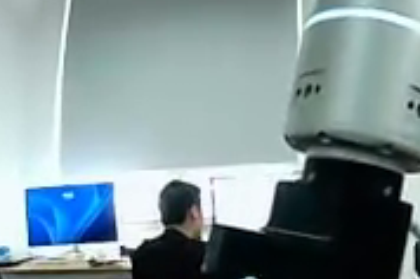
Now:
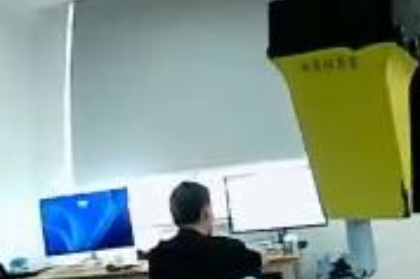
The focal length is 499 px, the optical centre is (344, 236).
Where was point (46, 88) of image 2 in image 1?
[37, 78]
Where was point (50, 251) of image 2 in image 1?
[33, 242]
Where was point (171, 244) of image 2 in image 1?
[155, 243]
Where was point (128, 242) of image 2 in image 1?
[111, 237]
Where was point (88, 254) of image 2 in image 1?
[70, 247]
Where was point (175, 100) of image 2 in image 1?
[167, 98]
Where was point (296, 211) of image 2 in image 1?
hidden
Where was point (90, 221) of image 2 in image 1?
[75, 213]
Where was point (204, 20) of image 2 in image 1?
[200, 19]
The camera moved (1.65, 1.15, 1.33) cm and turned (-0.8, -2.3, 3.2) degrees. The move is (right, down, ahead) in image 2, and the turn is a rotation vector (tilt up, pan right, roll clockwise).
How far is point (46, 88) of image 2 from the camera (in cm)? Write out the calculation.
Match in image 1: (37, 78)
Lens distortion: too large to triangulate
Depth by eye ≈ 280.1 cm
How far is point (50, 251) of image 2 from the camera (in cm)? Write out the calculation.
Match in image 1: (33, 242)
Lens distortion: too large to triangulate
Depth by eye ≈ 263.8 cm
